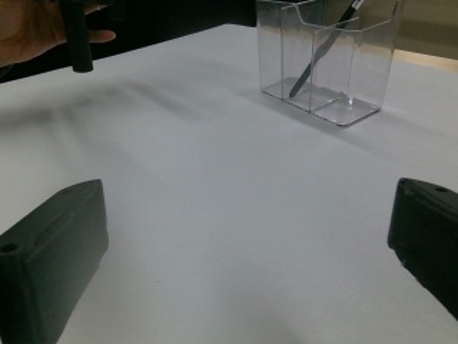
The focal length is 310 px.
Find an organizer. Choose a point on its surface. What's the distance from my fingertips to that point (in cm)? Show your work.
Where the fingertips would meet: at (244, 189), depth ≈ 11.2 cm
Organizer: at (324, 46), depth ≈ 26.3 cm
Ahead = object depth - fingertip depth = 26.3 - 11.2 = 15.1 cm
Right of the fingertips ≈ 8.0 cm
Down from the fingertips ≈ -11.3 cm
Straight-line distance = √(ahead² + right² + down²) = √(15.1² + 8.0² + (-11.3)²) = 20.5 cm
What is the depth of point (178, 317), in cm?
16.0
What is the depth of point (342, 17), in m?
0.300
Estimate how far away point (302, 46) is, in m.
0.284
